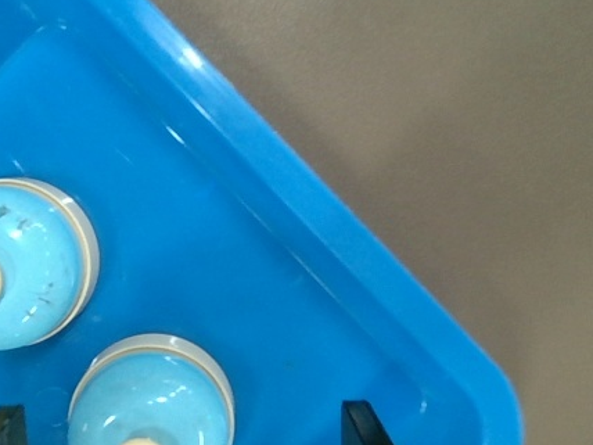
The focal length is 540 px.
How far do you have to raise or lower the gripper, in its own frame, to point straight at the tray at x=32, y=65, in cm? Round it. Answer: The TCP, moving up or down in the gripper frame to center on the tray at x=32, y=65, needs to go 11 cm up.
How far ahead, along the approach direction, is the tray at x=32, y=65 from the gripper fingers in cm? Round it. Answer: Counting only the direction the gripper points, the tray at x=32, y=65 is ahead of the jaw tips by 6 cm.
